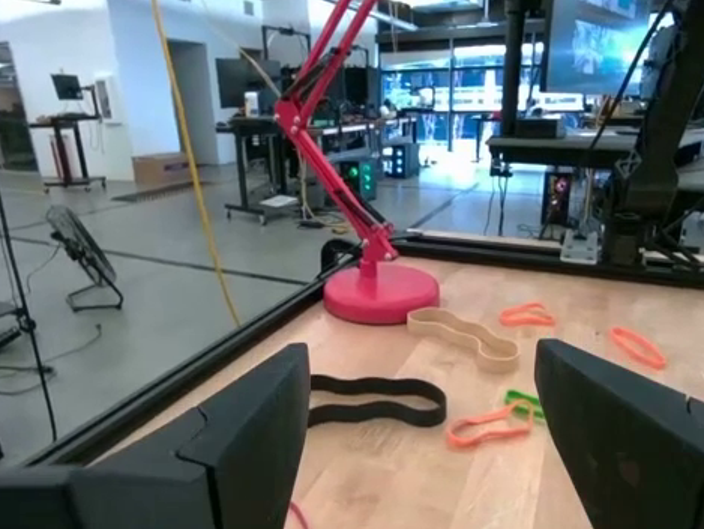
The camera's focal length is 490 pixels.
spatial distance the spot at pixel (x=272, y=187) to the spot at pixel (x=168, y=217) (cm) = 105.0
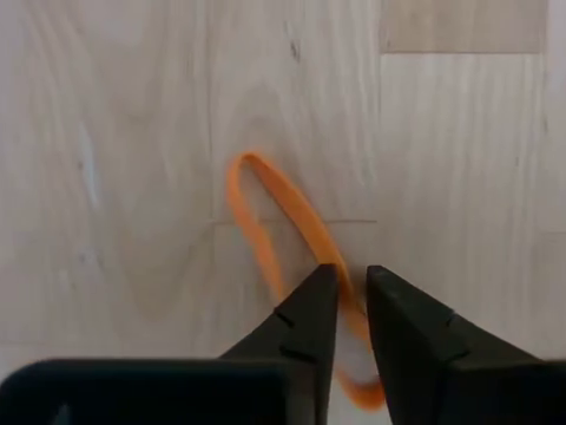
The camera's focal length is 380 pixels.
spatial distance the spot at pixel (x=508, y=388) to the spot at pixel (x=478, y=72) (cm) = 8.7
